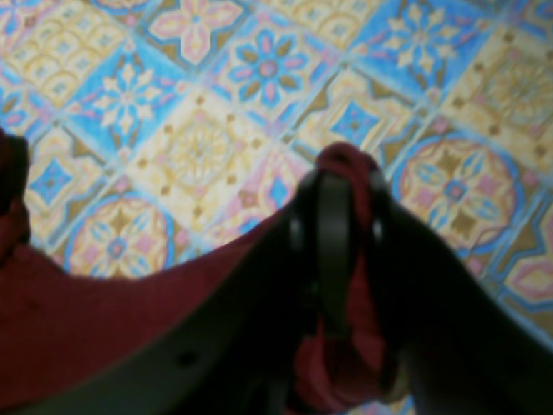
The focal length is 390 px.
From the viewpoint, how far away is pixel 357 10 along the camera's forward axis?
320 mm

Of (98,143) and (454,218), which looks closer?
(454,218)

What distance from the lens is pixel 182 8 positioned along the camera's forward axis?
1.222 feet

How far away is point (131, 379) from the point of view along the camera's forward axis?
0.185ft

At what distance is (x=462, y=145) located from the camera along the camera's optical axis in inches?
10.14

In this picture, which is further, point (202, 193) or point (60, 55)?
point (60, 55)

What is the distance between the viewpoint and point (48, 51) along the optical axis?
39.8 cm

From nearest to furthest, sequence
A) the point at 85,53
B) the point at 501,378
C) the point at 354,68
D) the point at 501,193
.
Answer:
the point at 501,378, the point at 501,193, the point at 354,68, the point at 85,53

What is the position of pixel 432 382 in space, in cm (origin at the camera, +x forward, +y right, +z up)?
(6.9, 2.9, -3.3)

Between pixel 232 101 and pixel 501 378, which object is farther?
pixel 232 101

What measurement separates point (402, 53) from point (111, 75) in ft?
0.807

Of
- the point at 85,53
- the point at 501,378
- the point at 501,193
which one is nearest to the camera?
the point at 501,378

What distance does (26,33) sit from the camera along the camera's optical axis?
0.414 metres

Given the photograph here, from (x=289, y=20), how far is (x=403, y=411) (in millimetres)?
308

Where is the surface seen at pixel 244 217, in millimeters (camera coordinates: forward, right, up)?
(289, -21, -7)

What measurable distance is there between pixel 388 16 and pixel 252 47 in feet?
0.375

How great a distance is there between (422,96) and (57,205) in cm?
29.1

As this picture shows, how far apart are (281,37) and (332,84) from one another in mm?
65

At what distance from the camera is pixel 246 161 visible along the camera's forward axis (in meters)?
0.303

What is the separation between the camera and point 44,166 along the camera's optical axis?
13.93 inches

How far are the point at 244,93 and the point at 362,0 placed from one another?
0.413 ft

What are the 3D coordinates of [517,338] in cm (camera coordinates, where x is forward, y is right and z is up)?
(5.6, 3.8, -2.1)

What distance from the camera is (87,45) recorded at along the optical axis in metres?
0.388
